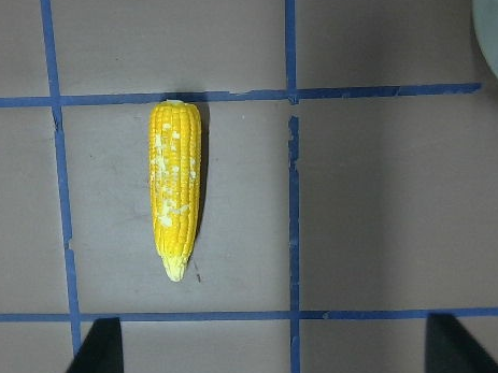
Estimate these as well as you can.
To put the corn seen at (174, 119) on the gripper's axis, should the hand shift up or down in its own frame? Up
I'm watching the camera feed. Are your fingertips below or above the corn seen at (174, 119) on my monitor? Below
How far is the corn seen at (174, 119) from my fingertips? Approximately 31.4cm
